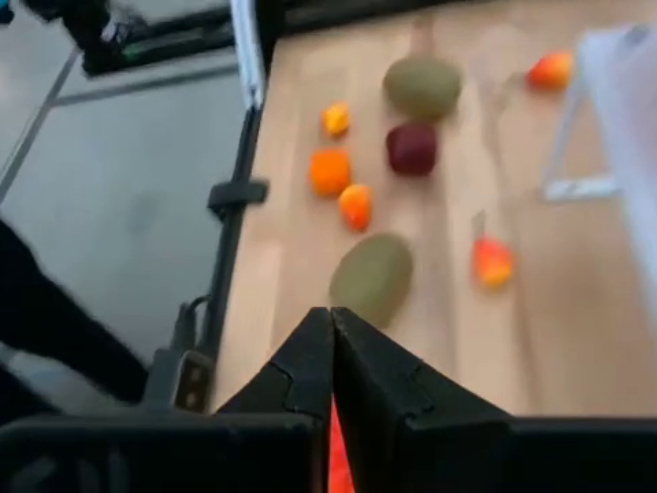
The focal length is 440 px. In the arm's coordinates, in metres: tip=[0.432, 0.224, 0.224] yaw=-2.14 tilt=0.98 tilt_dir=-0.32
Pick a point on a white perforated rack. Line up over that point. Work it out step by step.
White perforated rack: at (642, 62)
Where the gripper would land: (423, 455)
Offset right in the picture ~ 0.141 m
Offset up in the picture ~ 0.145 m
Picture right, in the arm's axes = (cos(yaw), sin(yaw)) = (cos(-2.14), sin(-2.14)) = (-0.539, -0.842)
Picture up, in the arm's axes = (-sin(yaw), cos(yaw)) = (0.842, -0.539)
Move = offset right * picture right + offset up * picture up = 0.141 * (-0.539, -0.842) + 0.145 * (0.842, -0.539) = (0.046, -0.197) m
Goal = tip + move = (0.432, 0.224) + (0.046, -0.197) = (0.478, 0.027) m
Length of the move = sqrt(0.046**2 + (-0.197)**2) = 0.202 m
Lined up before moving (within 0.02 m)? 0.202 >= 0.02, so no
